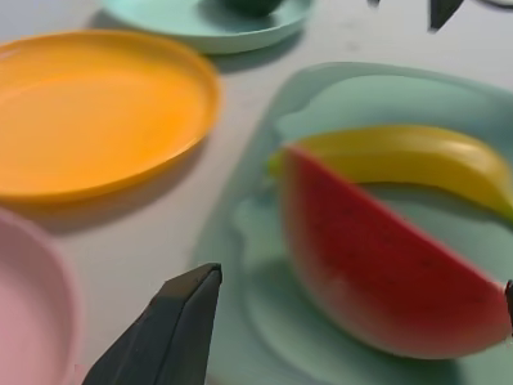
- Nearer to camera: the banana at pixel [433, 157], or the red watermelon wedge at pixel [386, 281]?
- the red watermelon wedge
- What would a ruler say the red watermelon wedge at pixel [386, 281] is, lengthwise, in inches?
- 4.4in
